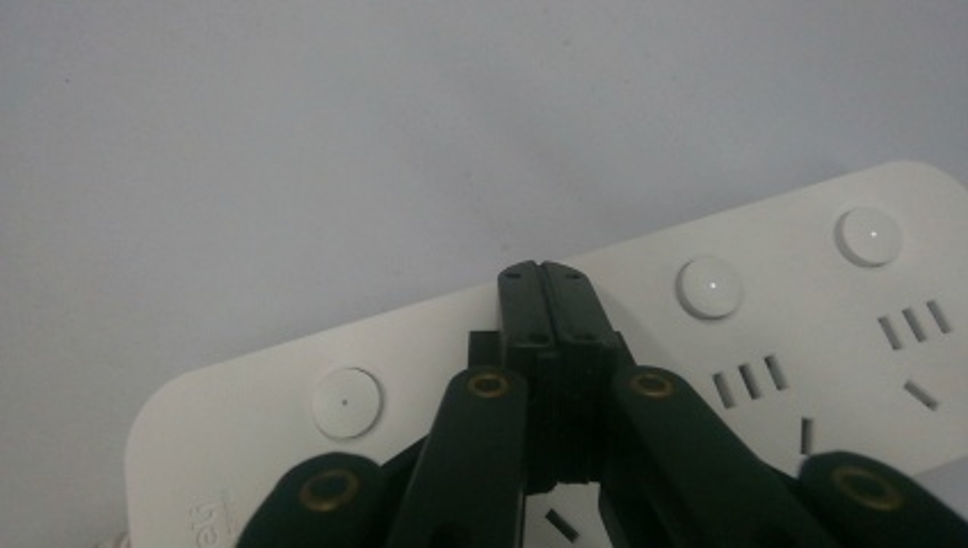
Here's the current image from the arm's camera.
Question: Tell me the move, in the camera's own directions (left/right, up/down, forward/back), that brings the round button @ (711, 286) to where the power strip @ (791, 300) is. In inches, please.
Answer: Right: 0.7 inches, down: 0.1 inches and forward: 0.0 inches

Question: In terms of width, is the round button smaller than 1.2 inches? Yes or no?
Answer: Yes

